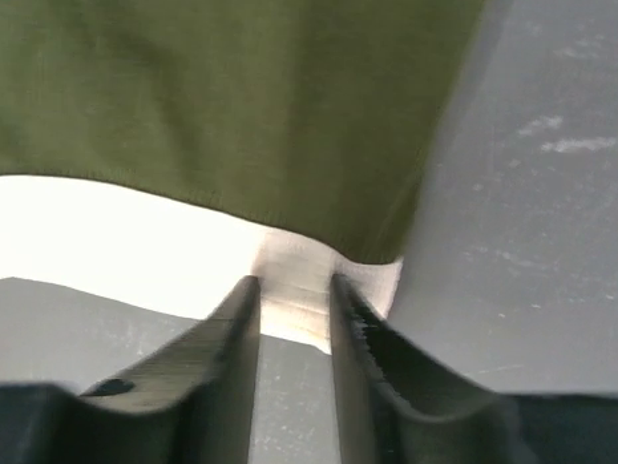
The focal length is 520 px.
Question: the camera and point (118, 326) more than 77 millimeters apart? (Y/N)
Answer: Y

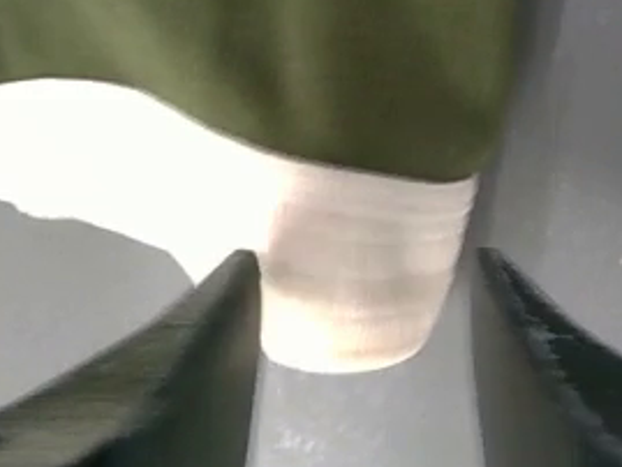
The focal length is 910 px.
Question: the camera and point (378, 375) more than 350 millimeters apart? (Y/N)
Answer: N

